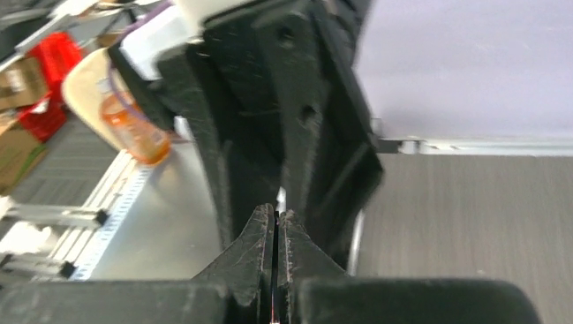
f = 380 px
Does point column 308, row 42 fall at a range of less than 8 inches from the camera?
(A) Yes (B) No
(A) Yes
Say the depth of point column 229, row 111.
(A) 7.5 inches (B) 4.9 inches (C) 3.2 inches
(A) 7.5 inches
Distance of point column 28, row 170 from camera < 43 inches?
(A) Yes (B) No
(B) No
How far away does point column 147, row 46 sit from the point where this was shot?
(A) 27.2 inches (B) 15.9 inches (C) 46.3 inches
(B) 15.9 inches
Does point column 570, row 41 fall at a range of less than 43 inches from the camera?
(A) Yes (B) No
(A) Yes
